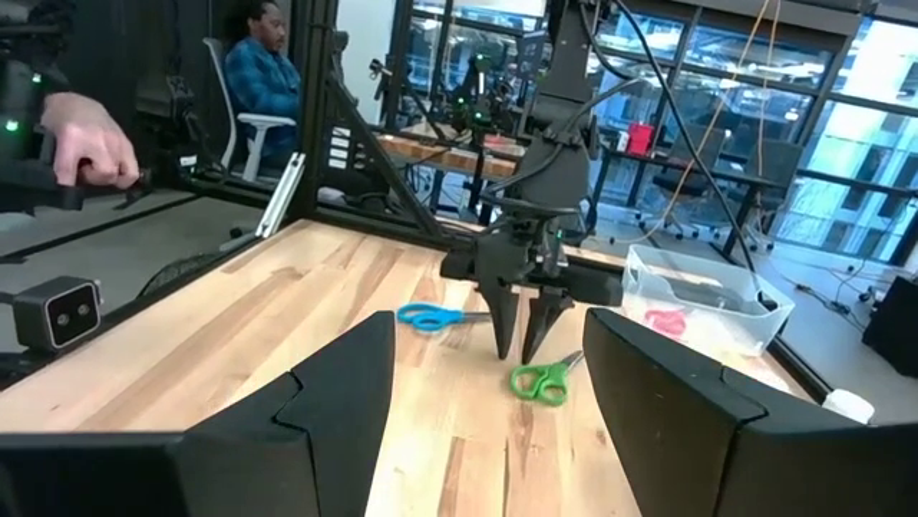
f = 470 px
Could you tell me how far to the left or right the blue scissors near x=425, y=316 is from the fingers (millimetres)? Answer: 49 millimetres to the left, more or less.
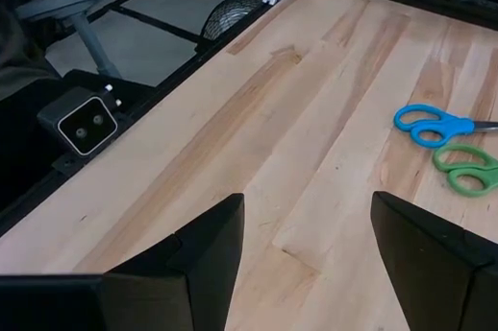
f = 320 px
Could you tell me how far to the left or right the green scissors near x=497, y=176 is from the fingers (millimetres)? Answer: 179 millimetres to the right, more or less.
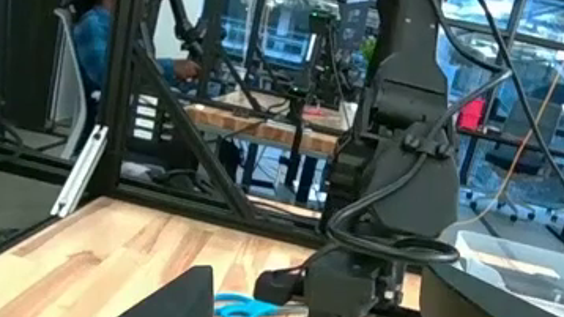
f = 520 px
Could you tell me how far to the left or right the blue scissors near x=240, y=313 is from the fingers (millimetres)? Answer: 55 millimetres to the left, more or less.
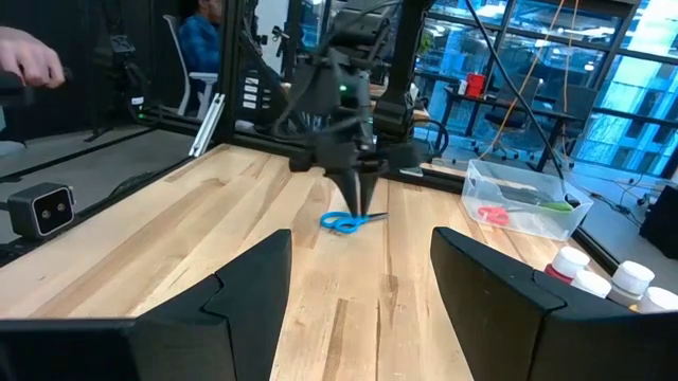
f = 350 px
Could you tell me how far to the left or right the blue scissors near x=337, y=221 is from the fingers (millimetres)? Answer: 12 millimetres to the left, more or less.
